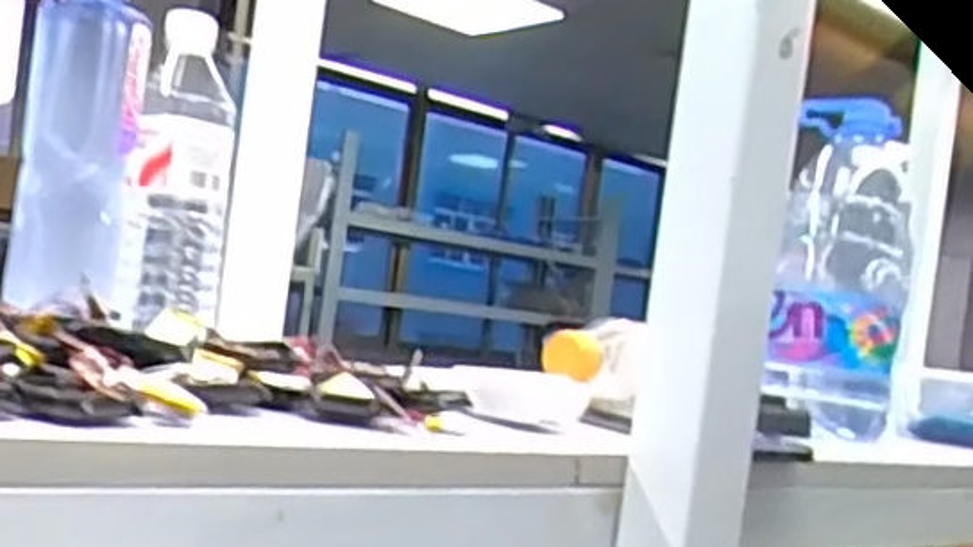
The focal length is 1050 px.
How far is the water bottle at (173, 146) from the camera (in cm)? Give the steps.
Endpoints: (193, 8), (158, 313)
True span ≈ 20.0 cm
Span in the image = sqrt((193 - 158)^2 + (313 - 8)^2) = 307 px
Depth = focal length * true span / span in the image = 1050 * 20.0 / 307 = 68.4 cm
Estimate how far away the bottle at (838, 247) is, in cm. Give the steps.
Endpoints: (874, 97), (820, 429)
True span ≈ 24.9 cm
Span in the image = sqrt((874 - 820)^2 + (429 - 97)^2) = 336 px
Depth = focal length * true span / span in the image = 1050 * 24.9 / 336 = 77.8 cm
